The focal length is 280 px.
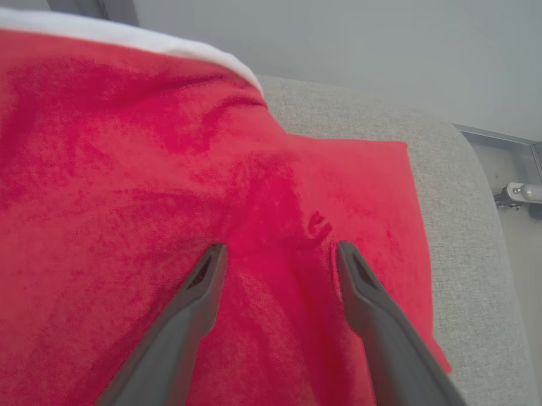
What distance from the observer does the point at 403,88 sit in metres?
0.56

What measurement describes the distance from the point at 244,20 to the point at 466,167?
383 mm

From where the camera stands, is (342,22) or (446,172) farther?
(342,22)

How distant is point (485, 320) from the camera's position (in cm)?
18.6

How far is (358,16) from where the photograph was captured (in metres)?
0.43

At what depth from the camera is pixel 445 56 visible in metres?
0.49

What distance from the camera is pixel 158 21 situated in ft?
1.42

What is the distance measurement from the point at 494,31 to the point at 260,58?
1.256 feet

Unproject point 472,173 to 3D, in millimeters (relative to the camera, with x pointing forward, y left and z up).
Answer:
(240, -177, 26)

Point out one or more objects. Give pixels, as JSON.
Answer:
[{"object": "red garment", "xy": [85, 196]}]

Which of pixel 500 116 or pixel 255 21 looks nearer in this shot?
pixel 255 21

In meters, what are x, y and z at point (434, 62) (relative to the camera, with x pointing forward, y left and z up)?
(0.505, -0.294, 0.253)

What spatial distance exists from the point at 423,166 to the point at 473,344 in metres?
0.14

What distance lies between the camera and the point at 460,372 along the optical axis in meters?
0.17

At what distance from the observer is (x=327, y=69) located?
52.2 centimetres

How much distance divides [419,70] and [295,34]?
0.24 m

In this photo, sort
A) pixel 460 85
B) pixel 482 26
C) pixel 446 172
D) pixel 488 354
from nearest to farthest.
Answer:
pixel 488 354 < pixel 446 172 < pixel 482 26 < pixel 460 85

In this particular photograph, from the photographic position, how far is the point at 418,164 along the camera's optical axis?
0.737ft
